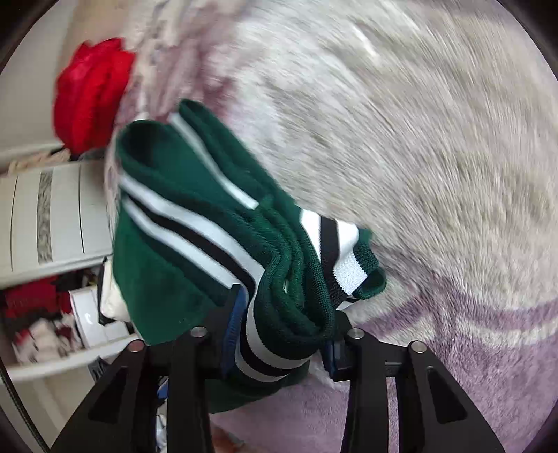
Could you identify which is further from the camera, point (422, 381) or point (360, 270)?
point (360, 270)

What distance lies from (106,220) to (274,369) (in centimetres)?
180.7

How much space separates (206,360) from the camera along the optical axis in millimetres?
64

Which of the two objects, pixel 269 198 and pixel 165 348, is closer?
pixel 165 348

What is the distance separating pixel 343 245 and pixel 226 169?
93 mm

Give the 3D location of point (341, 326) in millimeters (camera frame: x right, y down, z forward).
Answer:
(28, 39, 85)

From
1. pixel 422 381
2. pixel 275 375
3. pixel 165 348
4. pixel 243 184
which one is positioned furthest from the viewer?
pixel 243 184

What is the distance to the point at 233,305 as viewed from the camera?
9.4 cm

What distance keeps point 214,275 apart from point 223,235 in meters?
0.03

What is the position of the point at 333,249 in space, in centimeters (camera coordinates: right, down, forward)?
(2.9, 0.7, 11.0)

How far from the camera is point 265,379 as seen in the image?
100 mm

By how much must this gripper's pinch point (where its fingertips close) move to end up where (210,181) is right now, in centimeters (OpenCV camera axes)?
(-4.8, -7.6, 1.3)

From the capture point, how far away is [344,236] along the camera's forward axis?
0.11 m

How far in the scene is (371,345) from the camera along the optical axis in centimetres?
6.6

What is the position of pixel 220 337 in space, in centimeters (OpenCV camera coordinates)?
(-2.2, 3.9, 7.4)

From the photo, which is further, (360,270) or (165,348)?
(360,270)

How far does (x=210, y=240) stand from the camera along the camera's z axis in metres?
0.13

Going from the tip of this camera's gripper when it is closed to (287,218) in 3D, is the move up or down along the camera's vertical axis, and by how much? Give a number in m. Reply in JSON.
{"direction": "up", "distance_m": 0.047}

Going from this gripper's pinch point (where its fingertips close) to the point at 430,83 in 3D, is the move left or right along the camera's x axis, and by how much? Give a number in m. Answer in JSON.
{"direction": "right", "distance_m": 0.079}

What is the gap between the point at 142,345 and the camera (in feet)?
0.21

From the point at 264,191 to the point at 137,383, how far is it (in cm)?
12.0

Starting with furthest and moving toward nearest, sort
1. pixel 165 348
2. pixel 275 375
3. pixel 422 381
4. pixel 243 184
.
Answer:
pixel 243 184, pixel 275 375, pixel 165 348, pixel 422 381

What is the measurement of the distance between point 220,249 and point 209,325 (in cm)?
5.6

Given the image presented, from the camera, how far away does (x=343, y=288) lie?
106mm

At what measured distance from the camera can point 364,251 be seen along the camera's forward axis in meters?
0.11

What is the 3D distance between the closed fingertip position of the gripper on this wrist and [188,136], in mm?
146

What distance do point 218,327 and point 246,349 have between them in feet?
0.08
